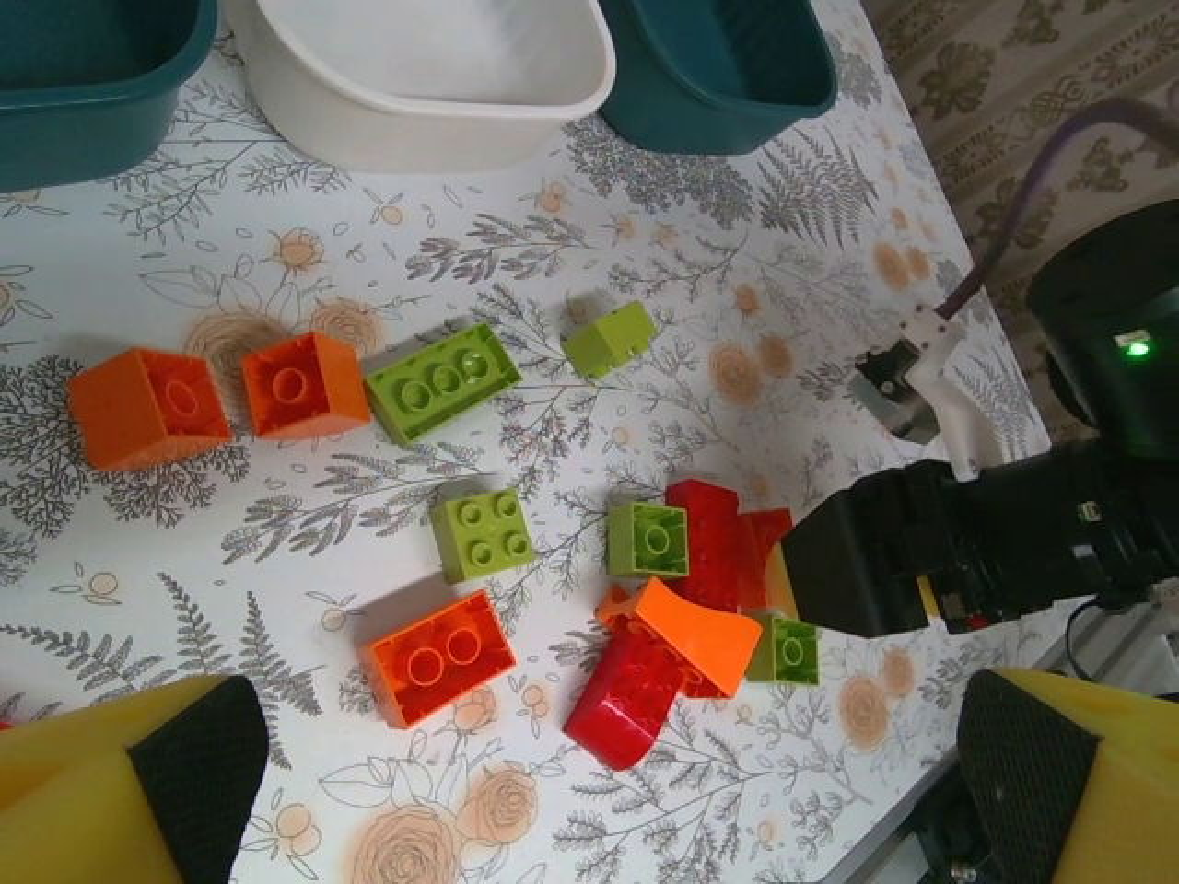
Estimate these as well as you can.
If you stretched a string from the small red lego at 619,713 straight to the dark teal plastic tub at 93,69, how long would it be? roughly 0.321 metres
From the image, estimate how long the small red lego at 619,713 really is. roughly 0.054 metres
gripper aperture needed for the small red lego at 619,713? roughly 0.036 metres
